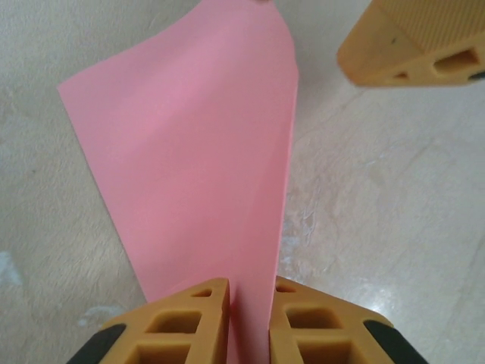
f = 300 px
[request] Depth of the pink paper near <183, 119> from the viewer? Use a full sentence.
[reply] Seen from the camera, the pink paper near <183, 119> lies at a depth of 13.6 cm.
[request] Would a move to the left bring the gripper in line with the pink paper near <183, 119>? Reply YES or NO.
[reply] YES
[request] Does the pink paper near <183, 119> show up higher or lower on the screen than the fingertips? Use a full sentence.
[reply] In the picture, the pink paper near <183, 119> appears higher than the fingertips.
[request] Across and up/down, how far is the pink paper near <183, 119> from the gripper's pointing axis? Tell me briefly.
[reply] The gripper should go 2.7 cm left and 3.7 cm up.
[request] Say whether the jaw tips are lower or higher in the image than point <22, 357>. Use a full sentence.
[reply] The jaw tips are higher in the image.
